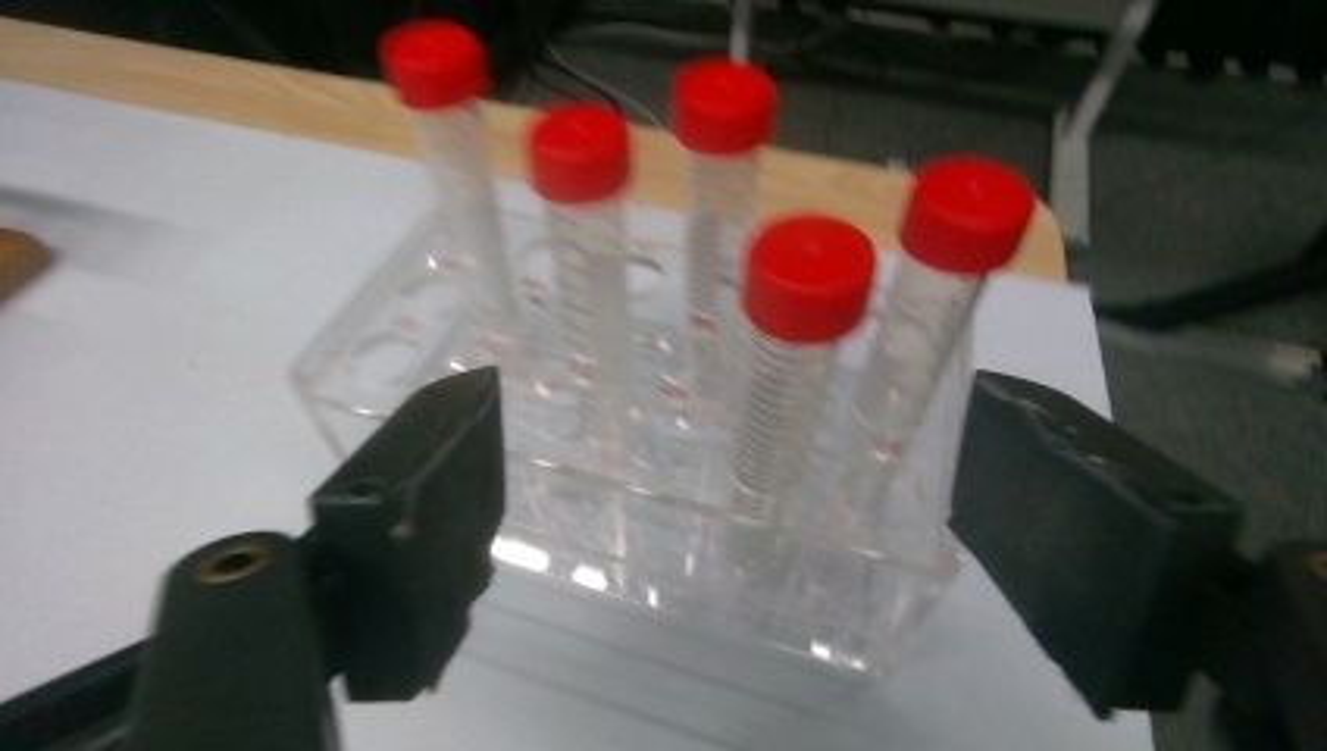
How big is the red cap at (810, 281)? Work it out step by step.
Actual size ≈ 2.1 cm
Opposite edges: (810, 217), (810, 342)
Size in pixels = 342 - 217 = 125 px
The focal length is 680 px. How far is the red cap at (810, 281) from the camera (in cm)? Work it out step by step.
Depth = focal length * actual size / size in pixels = 680 * 2.1 / 125 = 11.4 cm
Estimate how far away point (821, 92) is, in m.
1.62
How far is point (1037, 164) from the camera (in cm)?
141.7
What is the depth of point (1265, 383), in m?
1.05
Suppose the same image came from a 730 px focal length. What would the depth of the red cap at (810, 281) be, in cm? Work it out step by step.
Depth = focal length * actual size / size in pixels = 730 * 2.1 / 125 = 12.3 cm
